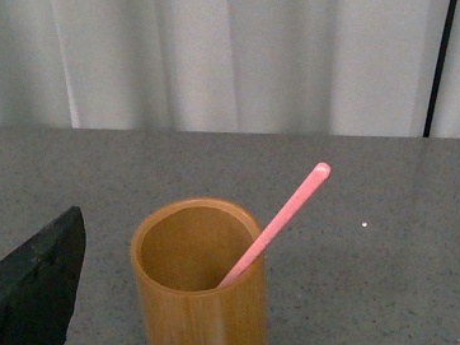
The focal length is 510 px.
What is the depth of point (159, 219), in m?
0.330
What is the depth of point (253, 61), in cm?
60.6
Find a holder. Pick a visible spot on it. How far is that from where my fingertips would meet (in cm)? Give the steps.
Where the fingertips would meet: at (281, 222), depth ≈ 10.0 cm
Holder: at (201, 306), depth ≈ 27.7 cm
Forward = object depth − fingertip depth = 27.7 − 10.0 = 17.7 cm
Right of the fingertips ≈ -3.0 cm
Down from the fingertips ≈ 8.6 cm
Total distance = √(forward² + right² + down²) = √(17.7² + (-3.0)² + 8.6²) = 19.9 cm
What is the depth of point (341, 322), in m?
0.405
